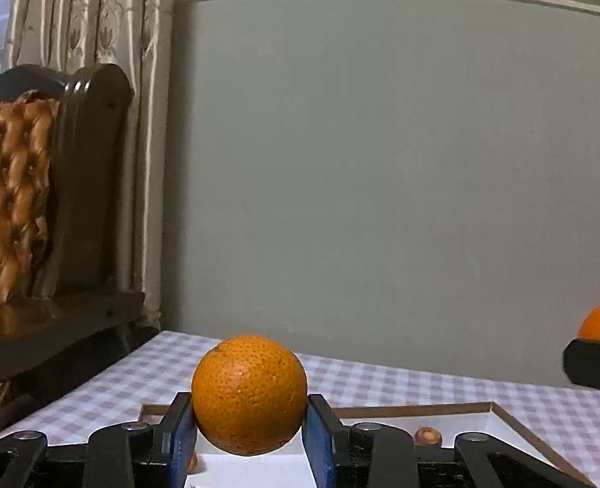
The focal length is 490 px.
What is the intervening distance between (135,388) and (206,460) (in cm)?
16.8

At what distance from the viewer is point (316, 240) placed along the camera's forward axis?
2.298 ft

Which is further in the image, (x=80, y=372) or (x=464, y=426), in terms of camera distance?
(x=80, y=372)

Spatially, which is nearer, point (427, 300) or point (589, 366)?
point (589, 366)

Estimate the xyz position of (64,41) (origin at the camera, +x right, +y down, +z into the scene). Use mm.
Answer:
(-373, -341, 682)

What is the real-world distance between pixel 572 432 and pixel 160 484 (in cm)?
51.9

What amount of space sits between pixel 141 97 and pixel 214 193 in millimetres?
187

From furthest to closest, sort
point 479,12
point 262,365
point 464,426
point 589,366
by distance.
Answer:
point 479,12 > point 464,426 > point 589,366 > point 262,365

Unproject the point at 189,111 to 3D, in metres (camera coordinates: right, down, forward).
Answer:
(-0.170, -0.211, 0.732)

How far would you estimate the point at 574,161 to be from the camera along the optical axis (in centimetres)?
60.2

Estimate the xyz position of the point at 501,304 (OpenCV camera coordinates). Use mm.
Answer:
(286, 80, 643)

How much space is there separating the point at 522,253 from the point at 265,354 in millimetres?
589

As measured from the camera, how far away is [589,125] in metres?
0.591

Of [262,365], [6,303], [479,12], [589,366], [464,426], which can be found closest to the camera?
[262,365]

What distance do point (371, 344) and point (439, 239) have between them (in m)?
0.180

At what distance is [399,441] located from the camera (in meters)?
0.096

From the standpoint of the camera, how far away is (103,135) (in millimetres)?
644

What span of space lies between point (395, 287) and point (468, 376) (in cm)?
17.1

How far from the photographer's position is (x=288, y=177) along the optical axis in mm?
704

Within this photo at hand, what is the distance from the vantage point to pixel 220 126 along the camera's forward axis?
72.2 centimetres

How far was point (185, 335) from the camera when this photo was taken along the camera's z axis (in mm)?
695

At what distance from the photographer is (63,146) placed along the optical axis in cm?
58.7

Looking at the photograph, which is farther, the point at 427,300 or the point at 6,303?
the point at 427,300
